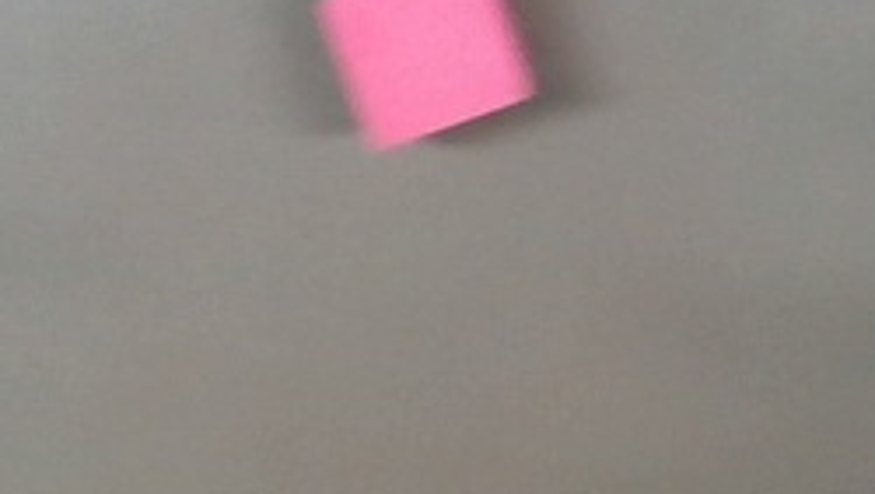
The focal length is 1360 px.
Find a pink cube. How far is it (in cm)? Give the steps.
Pixel: (421, 40)
Endpoints: (340, 79), (508, 18)
Apparent span = sqrt((508 - 340)^2 + (79 - 18)^2) = 179 px
Actual span: about 6.5 cm
Distance = focal length * actual span / apparent span = 1360 * 6.5 / 179 = 49.4 cm
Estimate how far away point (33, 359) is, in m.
0.598
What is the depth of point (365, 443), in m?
0.585
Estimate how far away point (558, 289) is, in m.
0.560
